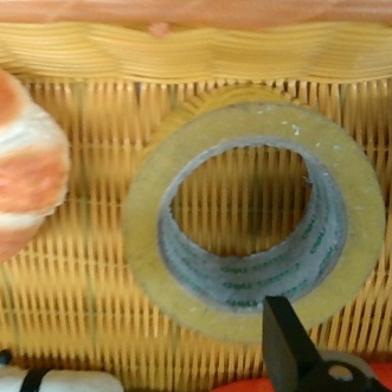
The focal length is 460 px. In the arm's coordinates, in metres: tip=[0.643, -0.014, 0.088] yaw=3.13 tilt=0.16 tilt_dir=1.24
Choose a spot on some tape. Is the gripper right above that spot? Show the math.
Tape: pixel (254, 212)
Spot straight below the gripper: (136, 274)
Gap right in the image ≈ 0.058 m
Gap up in the image ≈ 0.009 m
Image right, in the arm's axes = (cos(yaw), sin(yaw)) = (cos(3.13), sin(3.13)) = (-1.000, 0.012)
Image up, in the arm's axes = (-sin(yaw), cos(yaw)) = (-0.012, -1.000)
Move = gap right × image right + gap up × image up = 0.058 × (-1.000, 0.012) + 0.009 × (-0.012, -1.000) = (-0.058, -0.008) m
Target = tip + move = (0.643, -0.014) + (-0.058, -0.008) = (0.585, -0.022) m
Length of the move = √((-0.058)² + (-0.008)²) = 0.059 m
Lined up (within 0.02 m)? 0.059 ≥ 0.02, so no
